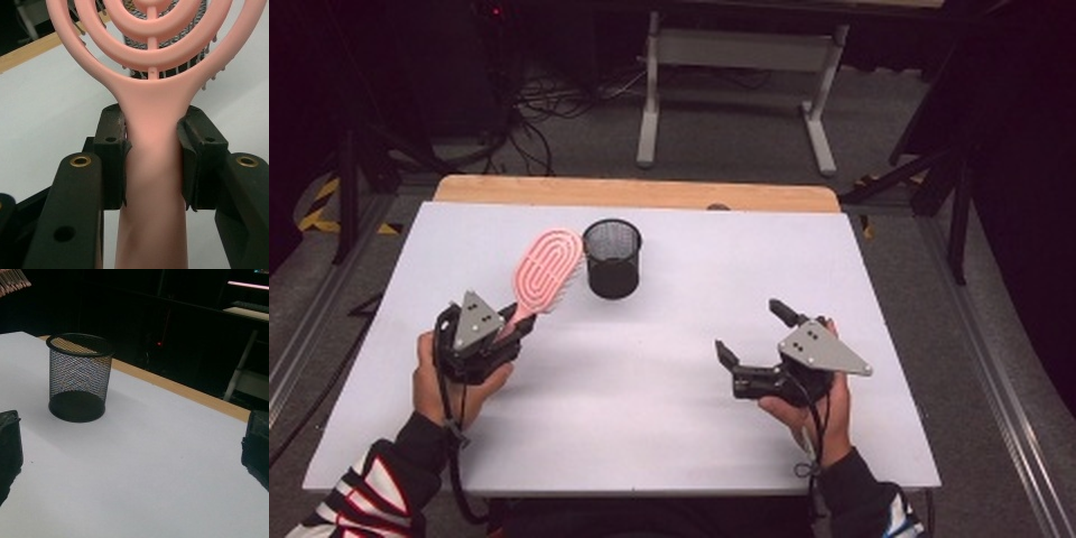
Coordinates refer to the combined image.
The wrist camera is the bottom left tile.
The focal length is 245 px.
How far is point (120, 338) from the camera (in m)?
1.71
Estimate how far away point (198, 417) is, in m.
0.39
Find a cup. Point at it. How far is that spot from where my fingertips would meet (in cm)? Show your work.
Where the fingertips would meet: at (131, 417), depth ≈ 11.2 cm
Cup: at (78, 379), depth ≈ 30.2 cm
Forward = object depth - fingertip depth = 30.2 - 11.2 = 19.0 cm
Right of the fingertips ≈ -4.9 cm
Down from the fingertips ≈ -3.6 cm
Straight-line distance = √(forward² + right² + down²) = √(19.0² + (-4.9)² + (-3.6)²) = 19.9 cm
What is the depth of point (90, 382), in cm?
30.8
